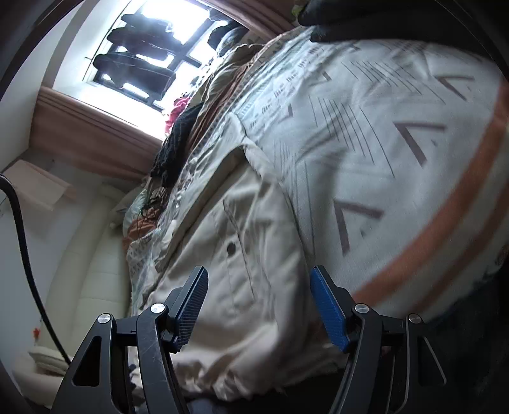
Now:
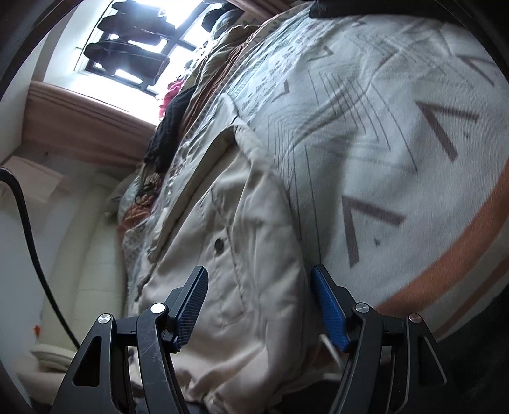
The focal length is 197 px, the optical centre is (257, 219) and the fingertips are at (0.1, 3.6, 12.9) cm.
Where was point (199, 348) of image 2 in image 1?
[211, 339]
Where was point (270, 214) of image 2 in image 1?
[277, 215]
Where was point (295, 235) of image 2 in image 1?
[297, 231]
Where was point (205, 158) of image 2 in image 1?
[217, 173]
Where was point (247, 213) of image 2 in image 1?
[258, 216]
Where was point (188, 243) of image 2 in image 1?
[201, 248]
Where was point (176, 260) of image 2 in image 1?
[188, 265]
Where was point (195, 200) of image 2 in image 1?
[206, 211]
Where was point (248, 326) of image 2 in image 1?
[258, 312]
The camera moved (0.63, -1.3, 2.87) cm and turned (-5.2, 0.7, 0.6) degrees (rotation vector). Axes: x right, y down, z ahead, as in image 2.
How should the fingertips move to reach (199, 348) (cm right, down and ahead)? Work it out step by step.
In image 1: (211, 339)
Lens distortion: too large to triangulate
Depth ≈ 15.0 cm
Right of the camera ≈ -5.4 cm
Down from the camera ≈ 12.1 cm
From the fingertips = (right, down, depth) − fingertips = (-5.4, 12.1, 15.0) − (0.1, 3.6, 12.9) = (-5.5, 8.5, 2.1) cm
Between the fingers? no
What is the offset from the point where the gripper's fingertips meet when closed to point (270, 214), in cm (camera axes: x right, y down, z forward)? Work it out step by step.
In image 1: (277, 215)
Lens distortion: small
With the camera's turn undone = (277, 215) rotated by (5.2, -0.7, -0.6) degrees = (275, 197)
Shift in y = 197 − 214 = -17 px
Pixels from centre = 197 − 219 = -22 px
Depth = (focal length × move down − pixels from centre × move ahead) ÷ shift = (197 × (-1.3) − (-22) × 2.87) ÷ (-17) = (-256.1 − (-63.14)) ÷ (-17) = -192.96 ÷ (-17) = 11.4 cm
Right of the camera = (x − centre x) × depth ÷ focal length = (270 − 257) × 11.4 ÷ 197 = 0.8 cm
Down from the camera = (y − centre y) × depth ÷ focal length = (214 − 219) × 11.4 ÷ 197 = -0.3 cm
From the fingertips = (right, down, depth) − fingertips = (0.8, -0.3, 11.4) − (0.1, 3.6, 12.9) = (0.7, -3.9, -1.5) cm
Between the fingers? no
